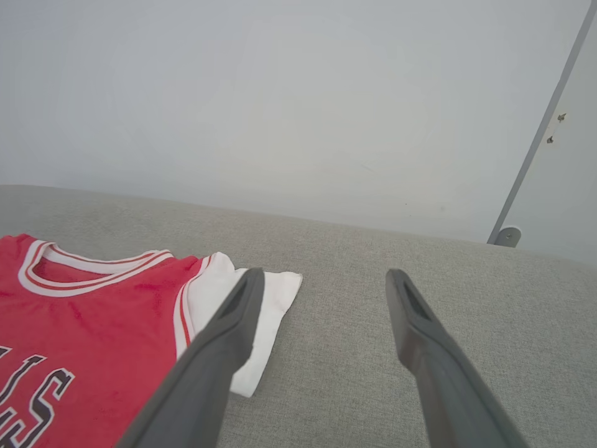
- What is the distance between the camera and the grey upholstered cushion at (483,293)? Reply in plain English.
- The depth is 316 millimeters.
- If I'm looking through this camera, how far away is the garment at (36,323)? Reply in plain English.
- It's roughly 280 millimeters from the lens.
- Tell me the distance from the viewpoint to the surface at (32,246). Reply in plain English.
- I'd say 347 millimeters.
- Calculate the distance from the garment at (36,323) to the surface at (25,282). Reply in plain English.
- My estimate is 57 millimeters.
